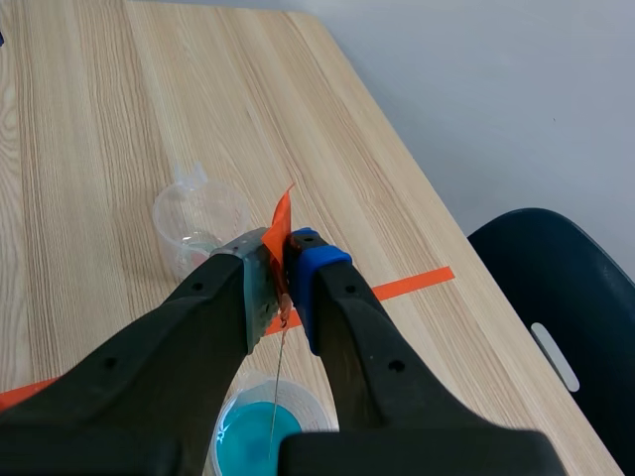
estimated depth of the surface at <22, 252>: 0.408 meters
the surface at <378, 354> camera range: 0.068 meters
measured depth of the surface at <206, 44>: 0.689 meters
